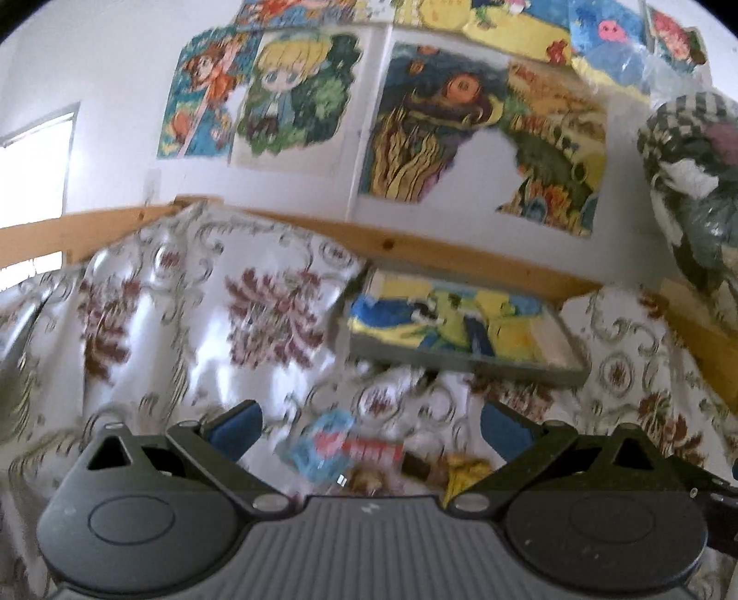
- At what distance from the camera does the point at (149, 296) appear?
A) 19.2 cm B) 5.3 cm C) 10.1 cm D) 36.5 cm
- D) 36.5 cm
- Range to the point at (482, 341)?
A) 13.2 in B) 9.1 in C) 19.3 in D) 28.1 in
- C) 19.3 in
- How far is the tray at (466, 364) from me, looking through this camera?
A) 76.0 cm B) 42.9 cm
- B) 42.9 cm
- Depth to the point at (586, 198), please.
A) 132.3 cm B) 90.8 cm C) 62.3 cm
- C) 62.3 cm
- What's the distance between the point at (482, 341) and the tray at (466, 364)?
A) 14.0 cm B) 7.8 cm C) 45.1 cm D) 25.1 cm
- B) 7.8 cm
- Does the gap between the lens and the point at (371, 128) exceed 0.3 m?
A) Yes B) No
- A) Yes
